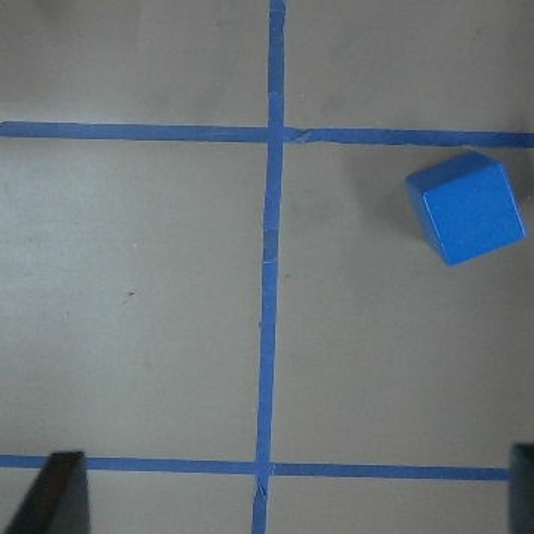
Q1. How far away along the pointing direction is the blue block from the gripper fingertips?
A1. The blue block is 24.9 cm ahead.

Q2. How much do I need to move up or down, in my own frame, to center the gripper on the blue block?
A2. Around 3.7 cm up, I think.

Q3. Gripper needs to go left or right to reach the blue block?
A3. Right for the blue block.

